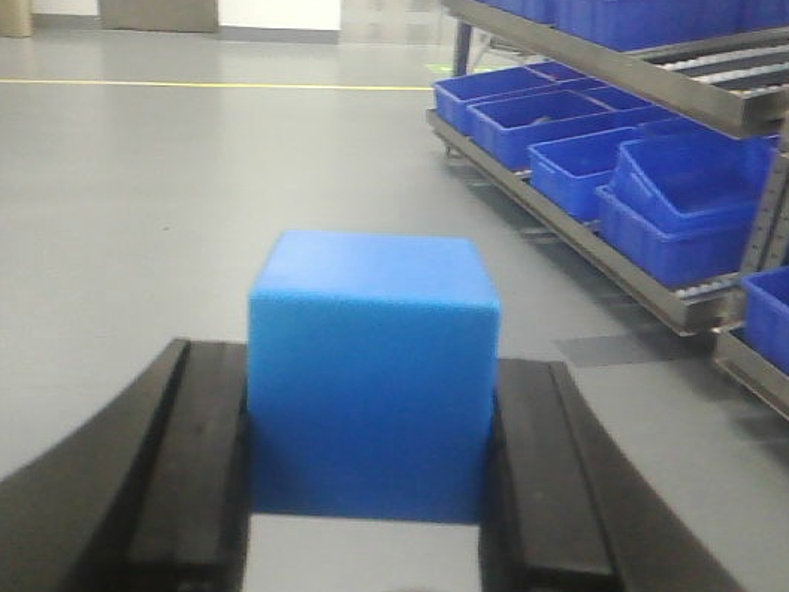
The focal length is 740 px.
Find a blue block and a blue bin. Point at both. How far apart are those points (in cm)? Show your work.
Blue block: pixel (374, 329), depth ~ 9.6 cm
Blue bin: pixel (643, 8), depth ~ 204.1 cm
Difference across the image ~ 103.4 cm
Depth difference = 204.1 - 9.6 = 194.5 cm
Straight-line distance = sqrt(difference across the image**2 + depth difference**2) = sqrt(103.4**2 + 194.5**2) = 220.3 cm
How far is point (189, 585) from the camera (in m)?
0.079
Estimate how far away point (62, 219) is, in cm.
255.1
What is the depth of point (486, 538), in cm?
9.9
